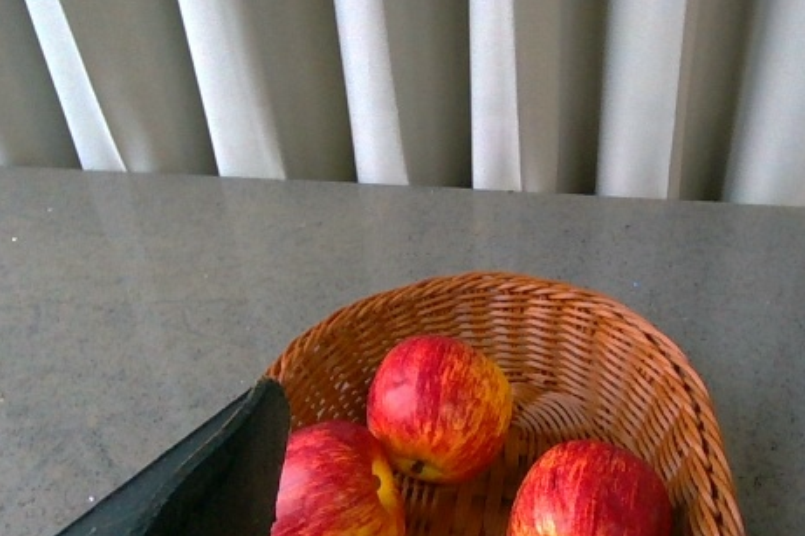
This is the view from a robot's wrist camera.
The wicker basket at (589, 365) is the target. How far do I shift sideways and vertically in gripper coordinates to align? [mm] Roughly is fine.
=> right by 45 mm / down by 197 mm
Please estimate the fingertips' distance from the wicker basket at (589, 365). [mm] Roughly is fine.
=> 324 mm
